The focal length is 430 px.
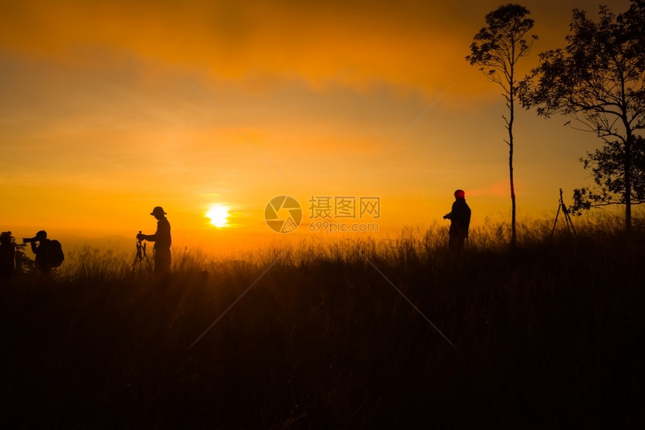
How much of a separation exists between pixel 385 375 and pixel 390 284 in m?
2.89

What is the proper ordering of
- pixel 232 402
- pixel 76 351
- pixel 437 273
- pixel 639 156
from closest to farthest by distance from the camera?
pixel 232 402 → pixel 76 351 → pixel 437 273 → pixel 639 156

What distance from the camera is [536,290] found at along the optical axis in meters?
6.84

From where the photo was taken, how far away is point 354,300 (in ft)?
22.4

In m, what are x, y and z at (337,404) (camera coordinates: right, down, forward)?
(0.15, 1.89, 4.32)

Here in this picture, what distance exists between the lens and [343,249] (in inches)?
435

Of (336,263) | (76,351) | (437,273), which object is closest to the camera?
(76,351)

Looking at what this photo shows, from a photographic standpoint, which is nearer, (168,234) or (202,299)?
(202,299)

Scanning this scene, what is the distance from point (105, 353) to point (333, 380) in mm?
3168

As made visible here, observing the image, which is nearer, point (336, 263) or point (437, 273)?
point (437, 273)

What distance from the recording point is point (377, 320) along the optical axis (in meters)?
6.30

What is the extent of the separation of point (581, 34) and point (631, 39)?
1.34 m

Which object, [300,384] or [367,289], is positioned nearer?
[300,384]

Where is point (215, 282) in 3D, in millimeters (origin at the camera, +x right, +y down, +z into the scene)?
(-2191, 1384, 8836)

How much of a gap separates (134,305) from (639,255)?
365 inches

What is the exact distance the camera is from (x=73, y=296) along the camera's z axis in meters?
7.66

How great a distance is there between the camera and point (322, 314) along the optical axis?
6.44 m

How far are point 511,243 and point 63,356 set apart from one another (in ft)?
31.9

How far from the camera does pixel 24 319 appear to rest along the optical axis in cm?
678

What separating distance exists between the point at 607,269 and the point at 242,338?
6294 millimetres

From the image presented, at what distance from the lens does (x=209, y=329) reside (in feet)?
20.8

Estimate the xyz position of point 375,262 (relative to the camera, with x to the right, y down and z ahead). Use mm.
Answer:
(1198, 1071, 9766)

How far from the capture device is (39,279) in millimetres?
8859
